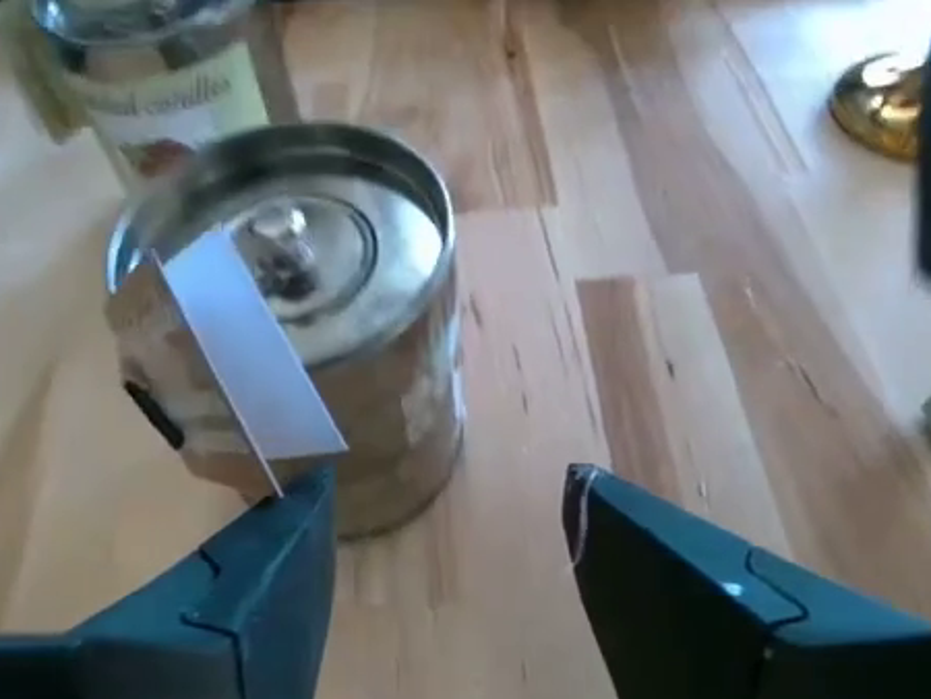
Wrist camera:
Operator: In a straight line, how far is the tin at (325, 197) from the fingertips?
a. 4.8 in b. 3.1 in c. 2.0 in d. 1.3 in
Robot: b.
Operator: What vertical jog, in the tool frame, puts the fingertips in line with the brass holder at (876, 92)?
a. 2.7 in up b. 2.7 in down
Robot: a.
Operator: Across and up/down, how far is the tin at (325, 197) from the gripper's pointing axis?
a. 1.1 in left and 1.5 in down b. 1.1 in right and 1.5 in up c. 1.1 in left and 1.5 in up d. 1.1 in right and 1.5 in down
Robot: c.
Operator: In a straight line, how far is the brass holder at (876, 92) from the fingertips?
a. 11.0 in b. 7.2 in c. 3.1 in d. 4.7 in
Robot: a.
